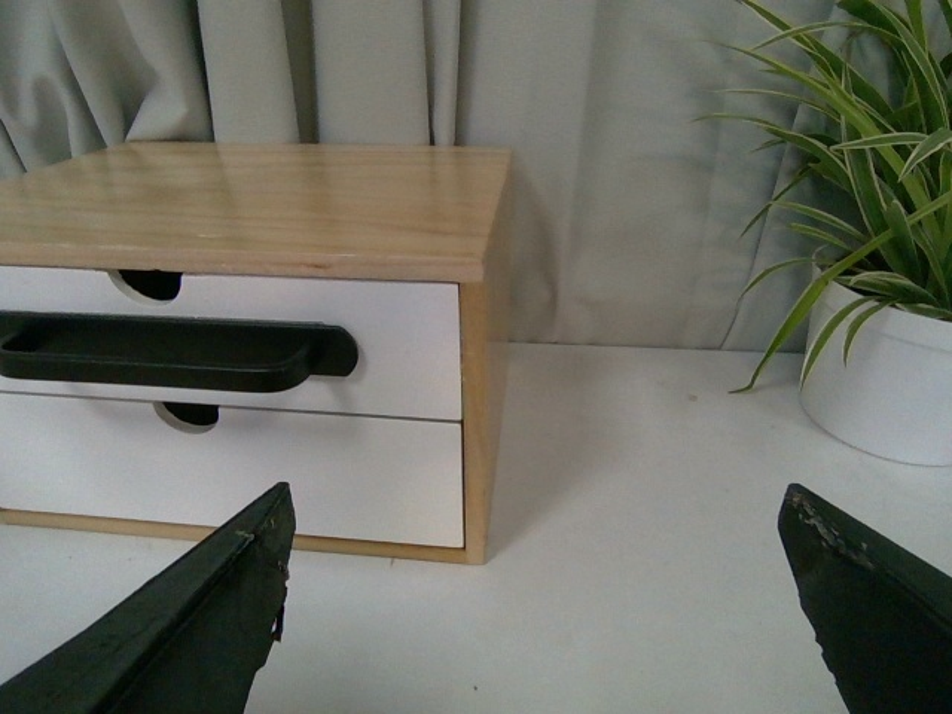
Wrist-cam up/down from the gripper axis toward the potted plant = up
remaining stroke from fingertips to the drawer seen at (402, 323) = 0.188 meters
the handle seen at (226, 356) depth along approach from fingertips = 0.175 meters
sideways offset of the drawer seen at (402, 323) from fingertips = 0.045 meters to the left
end effector approach offset of the potted plant = 0.260 meters
the potted plant sideways correction = 0.206 meters to the right
